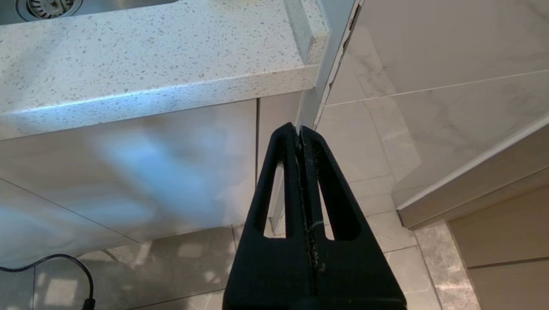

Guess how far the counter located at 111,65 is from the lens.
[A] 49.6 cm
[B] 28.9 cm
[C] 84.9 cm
B
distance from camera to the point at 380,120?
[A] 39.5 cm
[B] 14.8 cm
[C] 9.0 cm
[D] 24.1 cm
A
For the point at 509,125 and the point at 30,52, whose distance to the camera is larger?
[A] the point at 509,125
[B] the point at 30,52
A
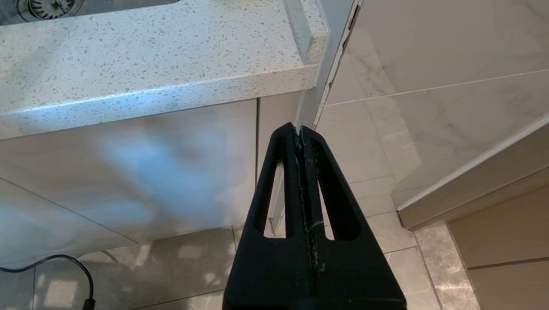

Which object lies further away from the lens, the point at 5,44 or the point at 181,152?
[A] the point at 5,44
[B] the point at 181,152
B
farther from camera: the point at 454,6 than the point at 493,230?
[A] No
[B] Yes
A
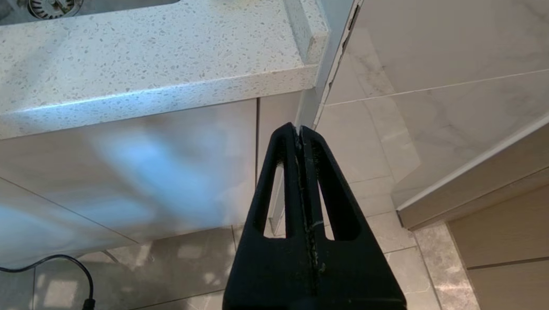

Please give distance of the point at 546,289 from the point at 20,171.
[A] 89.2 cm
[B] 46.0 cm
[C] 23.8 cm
A
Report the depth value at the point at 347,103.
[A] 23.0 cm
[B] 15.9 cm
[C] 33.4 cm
C
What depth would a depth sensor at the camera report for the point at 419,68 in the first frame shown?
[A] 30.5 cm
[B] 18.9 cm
A
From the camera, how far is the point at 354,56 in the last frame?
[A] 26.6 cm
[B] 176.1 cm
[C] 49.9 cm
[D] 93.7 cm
A
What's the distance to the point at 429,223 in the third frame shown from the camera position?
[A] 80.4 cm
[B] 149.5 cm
A
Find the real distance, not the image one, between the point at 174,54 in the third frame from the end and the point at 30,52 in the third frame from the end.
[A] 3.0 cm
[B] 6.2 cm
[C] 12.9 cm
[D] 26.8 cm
C
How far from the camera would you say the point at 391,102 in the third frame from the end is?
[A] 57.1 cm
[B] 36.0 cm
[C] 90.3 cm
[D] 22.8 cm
B
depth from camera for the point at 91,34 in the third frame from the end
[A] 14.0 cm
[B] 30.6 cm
B
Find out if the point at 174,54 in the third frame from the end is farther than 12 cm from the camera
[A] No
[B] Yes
B
